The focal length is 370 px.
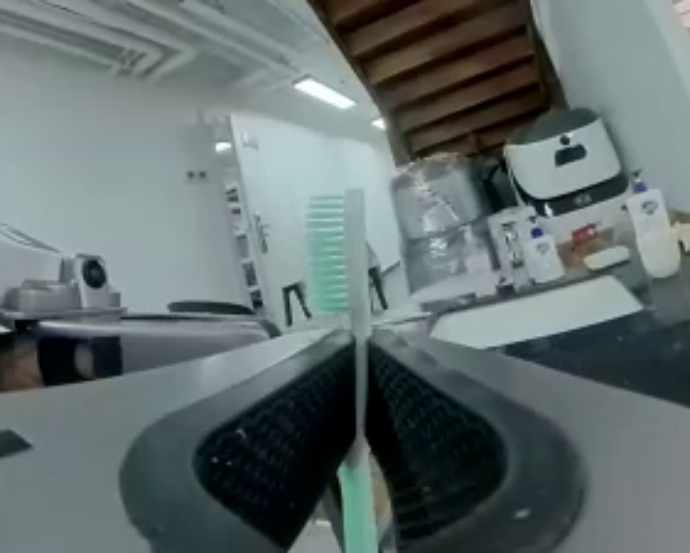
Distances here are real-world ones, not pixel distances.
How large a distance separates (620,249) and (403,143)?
2.331 metres

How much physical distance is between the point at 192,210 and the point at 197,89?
1.016 m

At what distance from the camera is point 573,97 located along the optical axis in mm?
2109

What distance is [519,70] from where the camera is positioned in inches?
90.51

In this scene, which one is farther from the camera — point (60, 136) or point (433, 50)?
point (433, 50)

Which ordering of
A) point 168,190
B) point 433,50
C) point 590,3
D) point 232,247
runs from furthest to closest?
point 232,247 → point 168,190 → point 433,50 → point 590,3

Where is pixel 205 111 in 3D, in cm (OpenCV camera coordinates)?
(-115.2, -125.6, 266.7)

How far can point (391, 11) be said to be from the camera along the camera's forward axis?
1.883 meters

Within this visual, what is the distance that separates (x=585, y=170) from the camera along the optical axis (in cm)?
153.8

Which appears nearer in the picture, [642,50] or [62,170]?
[642,50]

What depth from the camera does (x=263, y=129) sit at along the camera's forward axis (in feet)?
10.346

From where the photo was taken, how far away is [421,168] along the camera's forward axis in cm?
199.6

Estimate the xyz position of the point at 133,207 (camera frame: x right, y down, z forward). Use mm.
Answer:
(-1324, -361, 2147)

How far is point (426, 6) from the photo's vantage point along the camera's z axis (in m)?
1.819

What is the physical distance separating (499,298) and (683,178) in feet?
3.098

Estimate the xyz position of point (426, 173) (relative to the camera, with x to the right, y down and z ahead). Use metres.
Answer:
(0.455, -0.559, 1.977)

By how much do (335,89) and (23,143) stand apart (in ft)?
8.788

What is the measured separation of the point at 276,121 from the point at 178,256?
1.755 metres

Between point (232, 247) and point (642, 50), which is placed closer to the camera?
point (642, 50)

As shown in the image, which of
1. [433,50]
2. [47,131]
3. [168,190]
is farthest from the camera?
[168,190]

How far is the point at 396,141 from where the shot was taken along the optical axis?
2.858m

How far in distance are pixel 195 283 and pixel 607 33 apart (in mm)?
2776

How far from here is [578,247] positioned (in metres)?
1.418
